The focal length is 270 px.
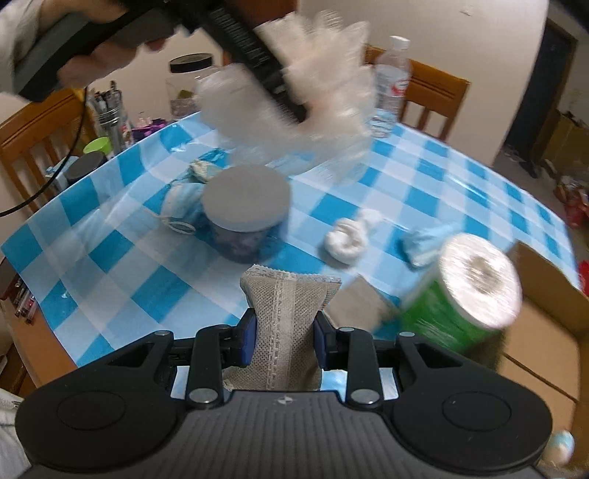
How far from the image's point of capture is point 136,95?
3.086 feet

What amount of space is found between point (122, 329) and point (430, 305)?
1.043ft

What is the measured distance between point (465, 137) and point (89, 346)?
234.7 centimetres

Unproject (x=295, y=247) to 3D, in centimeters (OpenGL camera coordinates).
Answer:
(1.2, 0.7, -33.8)

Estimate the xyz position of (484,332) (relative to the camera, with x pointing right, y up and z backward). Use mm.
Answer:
(171, -68, -184)

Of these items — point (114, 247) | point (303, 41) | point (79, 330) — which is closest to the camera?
point (303, 41)

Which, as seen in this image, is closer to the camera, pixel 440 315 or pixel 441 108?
pixel 440 315

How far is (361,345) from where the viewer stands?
8.4 cm

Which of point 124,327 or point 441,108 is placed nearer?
point 124,327

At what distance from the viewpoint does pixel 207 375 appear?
65 millimetres

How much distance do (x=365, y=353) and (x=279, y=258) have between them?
25.2 cm

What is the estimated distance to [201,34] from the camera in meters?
1.04

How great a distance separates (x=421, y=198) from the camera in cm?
41.3

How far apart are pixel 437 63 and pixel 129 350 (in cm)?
219.5

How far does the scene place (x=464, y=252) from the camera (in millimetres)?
218

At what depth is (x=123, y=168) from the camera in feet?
1.19

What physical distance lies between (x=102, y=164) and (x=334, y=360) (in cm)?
39.5

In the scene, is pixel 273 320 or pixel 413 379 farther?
pixel 273 320

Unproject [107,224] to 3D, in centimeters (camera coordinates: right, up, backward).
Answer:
(-26.7, 4.3, -34.6)

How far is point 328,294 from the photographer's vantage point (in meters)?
0.14

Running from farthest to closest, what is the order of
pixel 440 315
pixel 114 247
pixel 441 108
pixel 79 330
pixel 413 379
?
pixel 441 108
pixel 114 247
pixel 79 330
pixel 440 315
pixel 413 379

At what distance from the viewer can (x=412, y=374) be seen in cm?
6.5

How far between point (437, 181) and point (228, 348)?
0.50 metres
